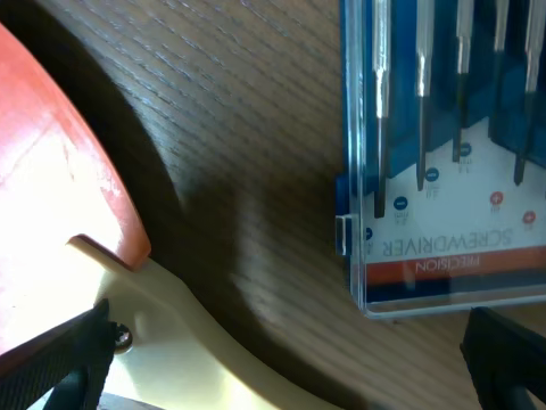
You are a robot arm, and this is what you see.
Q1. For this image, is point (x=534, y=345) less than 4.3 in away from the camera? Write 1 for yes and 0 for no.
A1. 1

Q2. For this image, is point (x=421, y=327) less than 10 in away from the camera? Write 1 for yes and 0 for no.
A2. 1

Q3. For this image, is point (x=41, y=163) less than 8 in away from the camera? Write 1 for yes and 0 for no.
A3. 1

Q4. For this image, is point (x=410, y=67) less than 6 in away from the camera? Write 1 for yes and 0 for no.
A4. 1

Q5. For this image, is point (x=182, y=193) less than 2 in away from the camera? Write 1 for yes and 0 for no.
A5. 0

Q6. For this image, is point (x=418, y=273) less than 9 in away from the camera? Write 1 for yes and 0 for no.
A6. 1

